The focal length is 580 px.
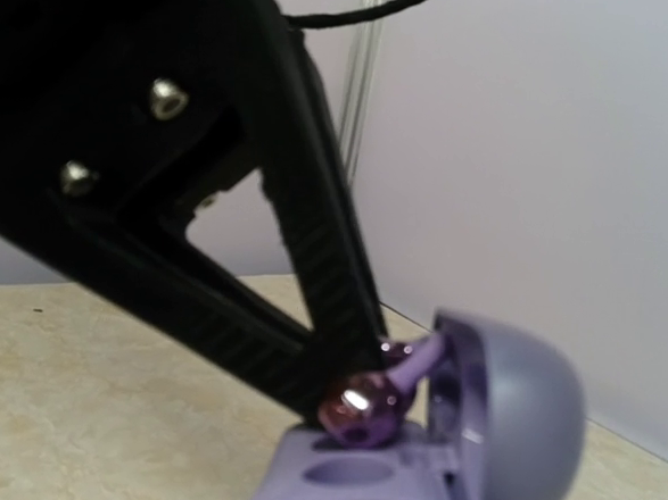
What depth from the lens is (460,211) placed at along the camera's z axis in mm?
811

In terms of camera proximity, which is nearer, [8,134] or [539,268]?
[8,134]

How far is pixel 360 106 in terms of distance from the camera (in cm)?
96.5

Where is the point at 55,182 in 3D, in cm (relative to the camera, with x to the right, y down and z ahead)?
(-4.9, -1.2, 9.5)

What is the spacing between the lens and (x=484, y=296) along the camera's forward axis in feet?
2.55

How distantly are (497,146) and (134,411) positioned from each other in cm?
55.6

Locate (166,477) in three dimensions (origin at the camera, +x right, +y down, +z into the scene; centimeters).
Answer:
(-12.2, 16.7, 39.9)

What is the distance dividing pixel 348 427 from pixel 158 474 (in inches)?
14.35

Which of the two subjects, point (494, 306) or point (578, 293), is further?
point (494, 306)

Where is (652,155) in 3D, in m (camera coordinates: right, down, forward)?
(0.351, -0.105, 0.587)

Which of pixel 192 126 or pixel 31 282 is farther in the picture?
pixel 31 282

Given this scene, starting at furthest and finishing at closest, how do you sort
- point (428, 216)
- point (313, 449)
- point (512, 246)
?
point (428, 216)
point (512, 246)
point (313, 449)

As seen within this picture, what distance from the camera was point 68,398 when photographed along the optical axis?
47.2 cm

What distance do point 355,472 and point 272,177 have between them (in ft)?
0.16

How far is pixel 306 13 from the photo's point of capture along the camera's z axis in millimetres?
872

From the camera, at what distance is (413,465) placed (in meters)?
0.08

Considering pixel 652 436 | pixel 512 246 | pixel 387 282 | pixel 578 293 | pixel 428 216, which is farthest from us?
pixel 387 282

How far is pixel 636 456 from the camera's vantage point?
0.54 metres

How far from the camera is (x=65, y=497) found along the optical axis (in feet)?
1.16

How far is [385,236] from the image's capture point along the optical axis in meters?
0.94

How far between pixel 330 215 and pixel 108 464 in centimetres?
38.3

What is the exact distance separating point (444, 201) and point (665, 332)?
0.36 m

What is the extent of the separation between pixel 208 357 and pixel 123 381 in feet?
1.54
